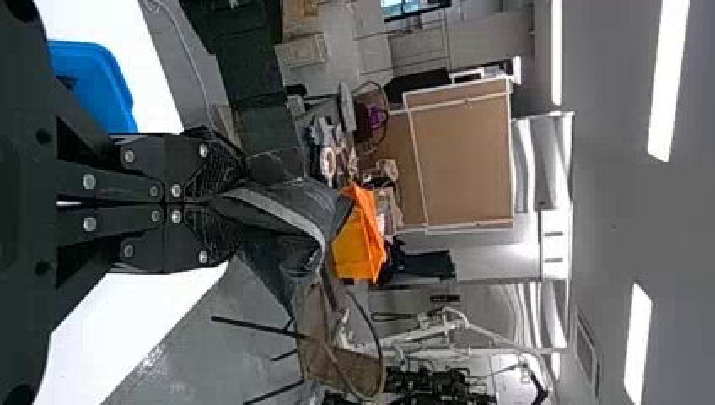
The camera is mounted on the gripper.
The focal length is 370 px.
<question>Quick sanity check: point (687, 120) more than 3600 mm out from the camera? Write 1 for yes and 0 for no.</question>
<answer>0</answer>
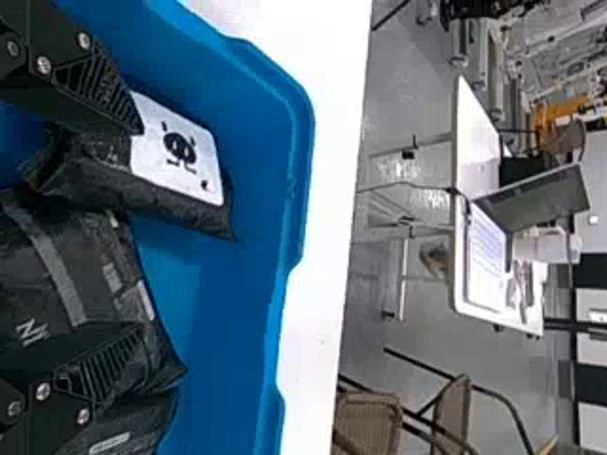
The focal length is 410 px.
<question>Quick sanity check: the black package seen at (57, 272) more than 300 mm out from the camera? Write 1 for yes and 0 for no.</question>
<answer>0</answer>
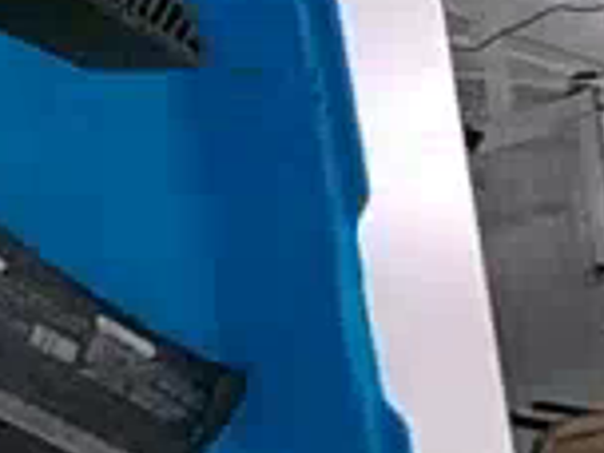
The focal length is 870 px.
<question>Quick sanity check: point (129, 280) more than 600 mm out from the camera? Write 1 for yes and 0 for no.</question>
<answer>0</answer>
